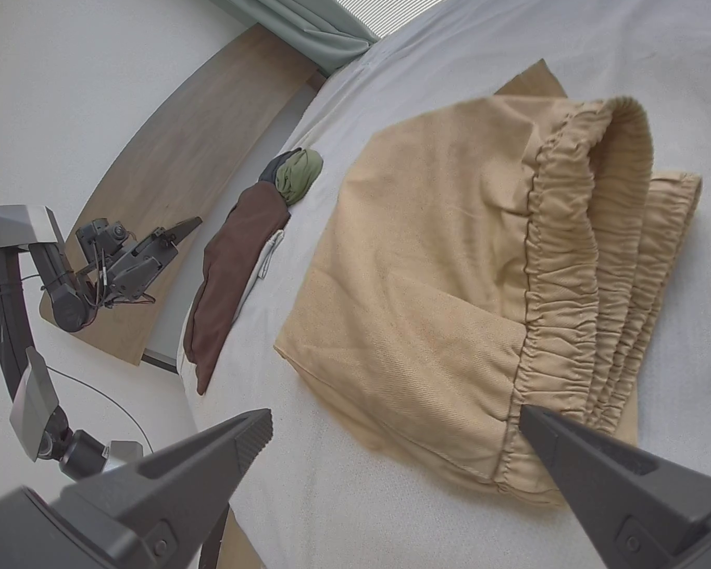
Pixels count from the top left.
How far is point (x=277, y=250) away from point (x=594, y=384)? Give it in mm.
Answer:
434
whats closer to the camera point (x=286, y=176) or point (x=606, y=82)
Answer:
point (x=606, y=82)
Measure the straight-line distance from point (x=641, y=313) to point (x=540, y=144). Give it in mm.
Answer:
82
How far into the scene is point (x=540, y=144), counting from the camera? Give it in mm.
Answer:
88
Estimate depth: point (x=594, y=384). Give it in mm.
Answer:
73
What is the depth value of point (x=277, y=250)? Give it in mm.
Answer:
439
